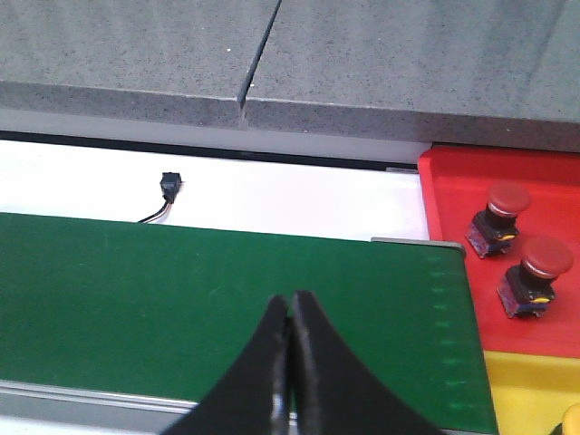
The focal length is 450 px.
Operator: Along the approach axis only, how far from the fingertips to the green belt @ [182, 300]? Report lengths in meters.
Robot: 0.20 m.
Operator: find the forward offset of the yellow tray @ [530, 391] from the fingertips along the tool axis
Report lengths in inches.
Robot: 7 in.
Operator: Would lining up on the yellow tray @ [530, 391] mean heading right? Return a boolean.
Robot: True
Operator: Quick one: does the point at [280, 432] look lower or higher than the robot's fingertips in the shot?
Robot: Lower.
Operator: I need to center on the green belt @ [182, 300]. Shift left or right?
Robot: Left.
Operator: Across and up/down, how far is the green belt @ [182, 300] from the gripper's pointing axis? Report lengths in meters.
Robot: Left 0.09 m, down 0.12 m.
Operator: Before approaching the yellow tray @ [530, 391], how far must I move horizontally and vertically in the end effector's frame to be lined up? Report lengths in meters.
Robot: Right 0.19 m, down 0.19 m.
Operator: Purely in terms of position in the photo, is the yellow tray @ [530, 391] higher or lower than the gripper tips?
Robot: Lower.
